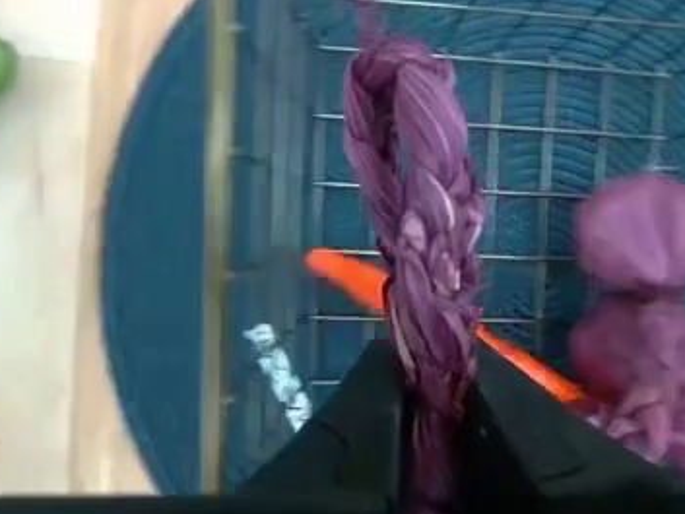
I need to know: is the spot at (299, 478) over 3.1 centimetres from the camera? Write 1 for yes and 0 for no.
1

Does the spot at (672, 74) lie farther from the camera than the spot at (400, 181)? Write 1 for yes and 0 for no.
1

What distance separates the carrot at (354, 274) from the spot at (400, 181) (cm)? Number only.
17.1

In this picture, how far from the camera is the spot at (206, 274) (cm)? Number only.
25.7

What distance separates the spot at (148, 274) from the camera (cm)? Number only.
26.3

